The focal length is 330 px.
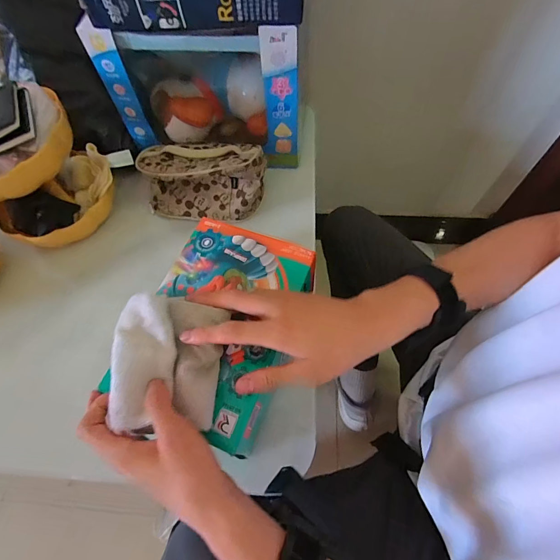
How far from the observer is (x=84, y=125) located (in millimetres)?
583

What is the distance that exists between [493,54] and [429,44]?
0.419ft

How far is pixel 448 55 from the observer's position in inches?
27.59

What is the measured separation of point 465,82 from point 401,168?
0.880ft

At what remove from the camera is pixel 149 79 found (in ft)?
1.771

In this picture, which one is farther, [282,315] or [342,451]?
[342,451]

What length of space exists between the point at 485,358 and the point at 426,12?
2.128ft

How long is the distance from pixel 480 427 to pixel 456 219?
882 mm

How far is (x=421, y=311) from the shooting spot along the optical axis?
32.3 centimetres

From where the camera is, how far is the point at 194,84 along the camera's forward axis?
0.568 meters

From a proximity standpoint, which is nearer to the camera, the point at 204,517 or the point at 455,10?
the point at 204,517

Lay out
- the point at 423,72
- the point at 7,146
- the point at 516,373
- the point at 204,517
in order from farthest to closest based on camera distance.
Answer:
1. the point at 423,72
2. the point at 7,146
3. the point at 516,373
4. the point at 204,517

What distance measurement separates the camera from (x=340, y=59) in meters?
0.763

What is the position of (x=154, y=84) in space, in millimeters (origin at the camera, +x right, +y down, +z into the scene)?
(-210, -326, 548)

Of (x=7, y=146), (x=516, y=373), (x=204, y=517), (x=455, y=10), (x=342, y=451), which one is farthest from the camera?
(x=342, y=451)

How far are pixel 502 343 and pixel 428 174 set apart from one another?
0.790 meters

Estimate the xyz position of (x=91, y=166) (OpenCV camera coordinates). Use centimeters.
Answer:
(-31.2, -18.8, 54.3)

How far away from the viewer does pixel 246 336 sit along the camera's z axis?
0.281 metres

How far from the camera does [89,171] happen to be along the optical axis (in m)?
0.554

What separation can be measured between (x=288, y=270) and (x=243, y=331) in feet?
0.381

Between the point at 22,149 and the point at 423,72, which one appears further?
the point at 423,72

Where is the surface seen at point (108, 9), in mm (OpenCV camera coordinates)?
(-206, -325, 392)

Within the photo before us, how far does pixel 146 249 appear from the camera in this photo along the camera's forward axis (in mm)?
552
